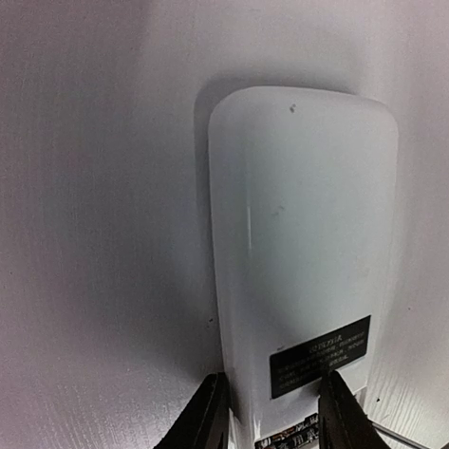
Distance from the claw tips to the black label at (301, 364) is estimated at 1.6 centimetres.
